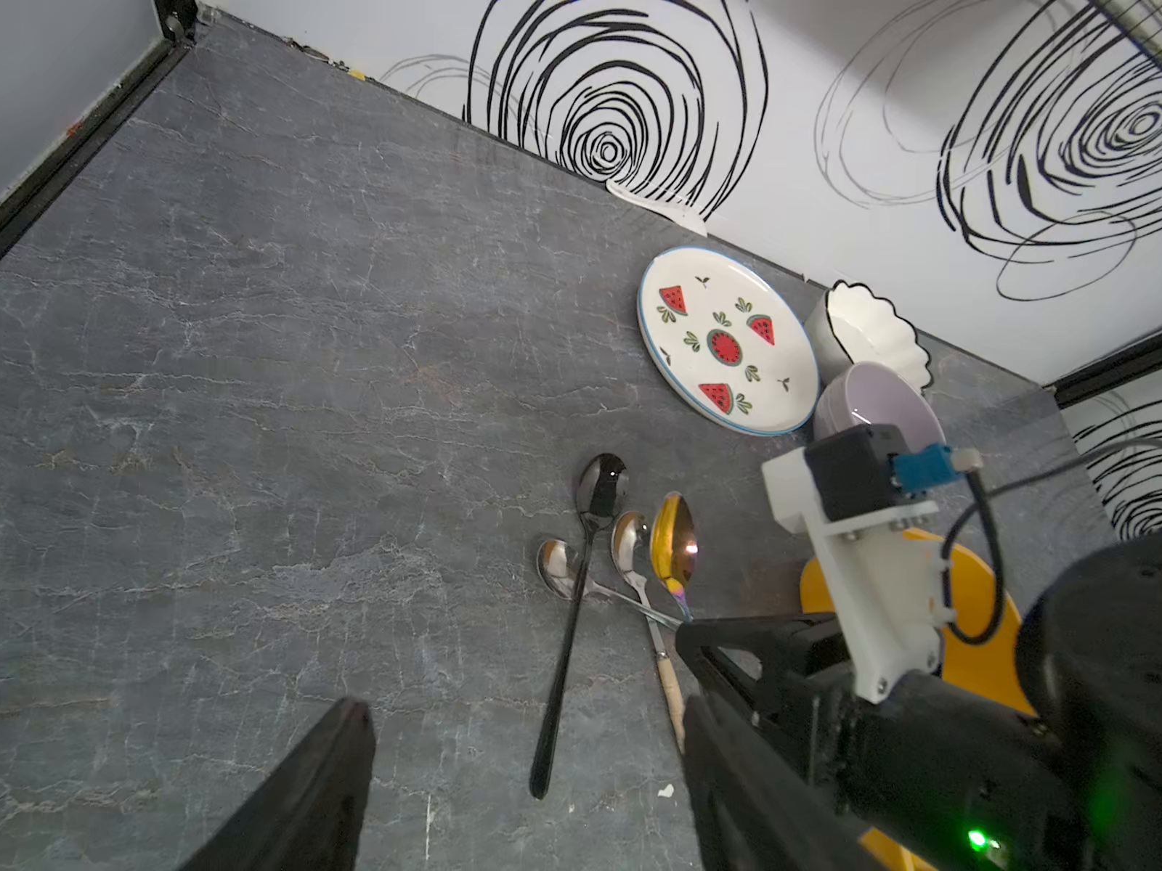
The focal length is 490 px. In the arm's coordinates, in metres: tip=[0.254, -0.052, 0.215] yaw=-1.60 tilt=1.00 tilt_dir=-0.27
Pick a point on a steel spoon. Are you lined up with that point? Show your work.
Steel spoon: at (557, 560)
Where the gripper would land, going straight down: (396, 716)
Error right in the image ≈ 0.097 m
Error up in the image ≈ 0.088 m
Image right, in the arm's axes = (cos(yaw), sin(yaw)) = (cos(-1.60), sin(-1.60)) = (-0.029, -1.000)
Image up, in the arm's axes = (-sin(yaw), cos(yaw)) = (1.000, -0.029)
Move = error right × image right + error up × image up = 0.097 × (-0.029, -1.000) + 0.088 × (1.000, -0.029) = (0.085, -0.100) m
Target = tip + move = (0.254, -0.052) + (0.085, -0.100) = (0.339, -0.152) m
Distance to move = √(0.085² + (-0.100)²) = 0.131 m
Lined up (within 0.02 m)? 0.131 ≥ 0.02, so no
